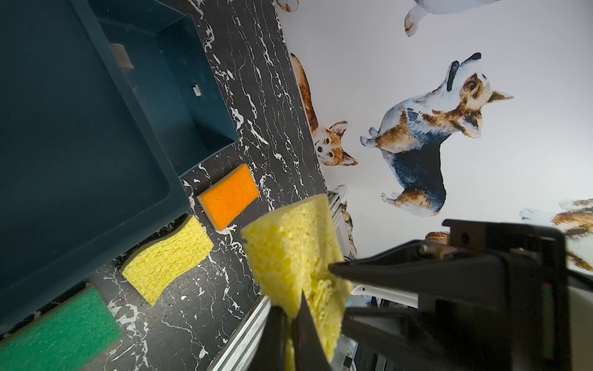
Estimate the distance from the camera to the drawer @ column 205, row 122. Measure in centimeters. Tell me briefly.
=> 34.3 cm or so.
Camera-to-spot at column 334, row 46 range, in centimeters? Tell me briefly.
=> Maybe 58.3 cm.
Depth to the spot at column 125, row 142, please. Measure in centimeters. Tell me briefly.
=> Estimated at 9.9 cm.
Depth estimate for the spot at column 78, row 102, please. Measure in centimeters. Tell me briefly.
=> Maybe 8.7 cm.
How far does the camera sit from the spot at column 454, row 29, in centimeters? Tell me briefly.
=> 44.5 cm or so.
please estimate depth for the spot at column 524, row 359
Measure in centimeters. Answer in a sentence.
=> Its depth is about 8.7 cm.
